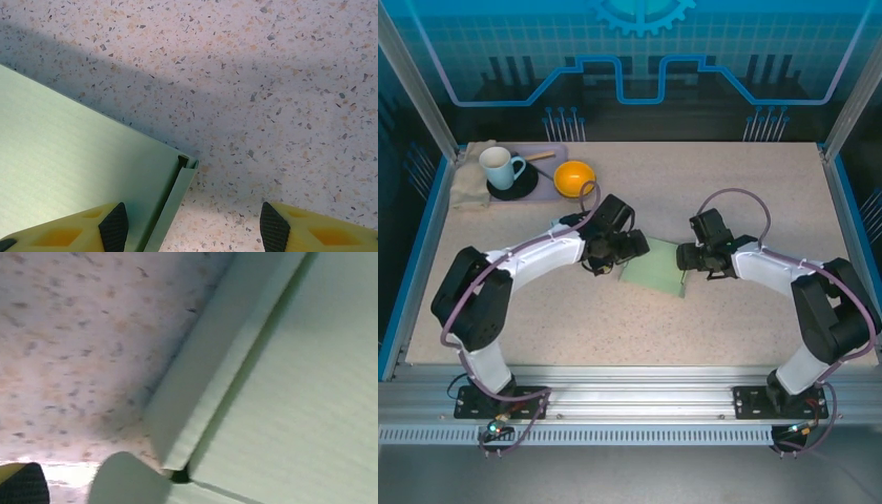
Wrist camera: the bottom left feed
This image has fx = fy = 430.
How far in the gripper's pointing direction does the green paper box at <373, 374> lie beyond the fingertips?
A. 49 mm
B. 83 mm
A
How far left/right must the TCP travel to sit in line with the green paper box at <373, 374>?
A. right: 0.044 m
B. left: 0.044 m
A
